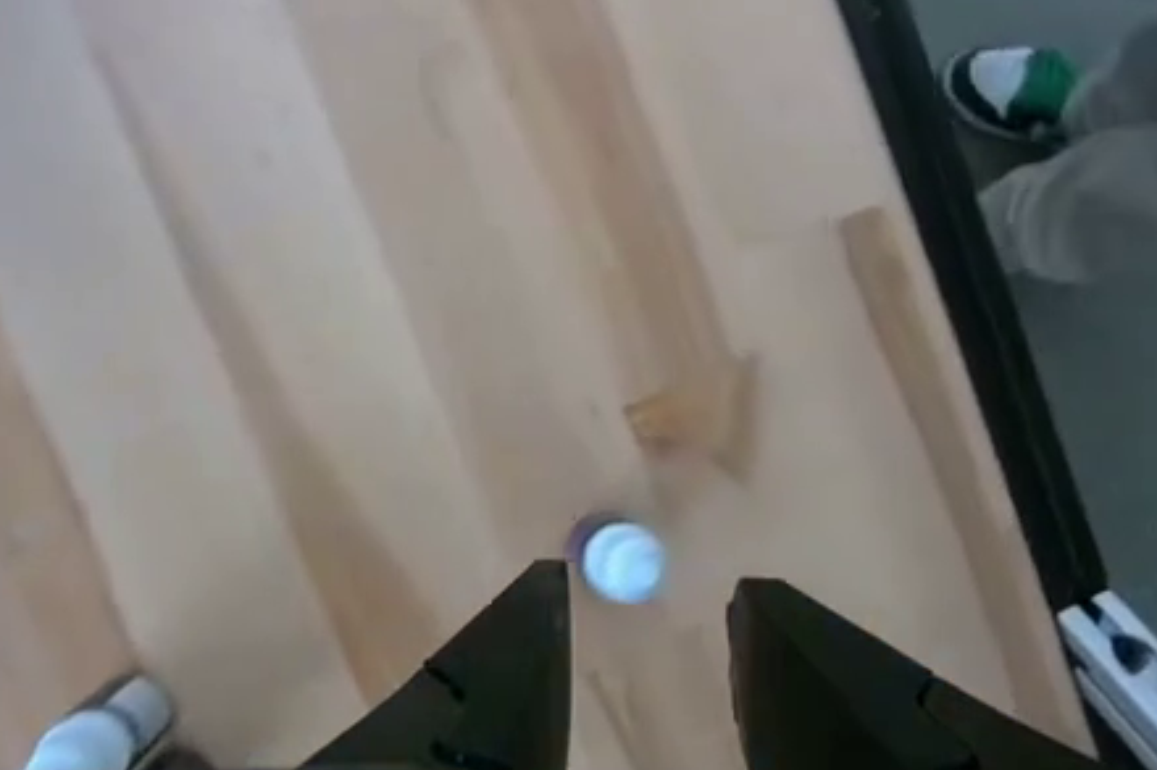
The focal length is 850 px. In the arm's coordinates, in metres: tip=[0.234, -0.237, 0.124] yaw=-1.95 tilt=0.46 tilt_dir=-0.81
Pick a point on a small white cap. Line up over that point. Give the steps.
Small white cap: at (621, 561)
Going straight down, the gripper lands at: (534, 556)
Error right in the picture ≈ 0.014 m
Error up in the picture ≈ 0.000 m
Picture right, in the arm's axes = (cos(yaw), sin(yaw)) = (cos(-1.95), sin(-1.95)) = (-0.370, -0.929)
Picture up, in the arm's axes = (-sin(yaw), cos(yaw)) = (0.929, -0.370)
Move = error right × picture right + error up × picture up = 0.014 × (-0.370, -0.929) + 0.000 × (0.929, -0.370) = (-0.005, -0.013) m
Target = tip + move = (0.234, -0.237) + (-0.005, -0.013) = (0.229, -0.250) m
Distance to move = √((-0.005)² + (-0.013)²) = 0.014 m
Lined up before moving (within 0.02 m)? 0.014 < 0.02, so yes
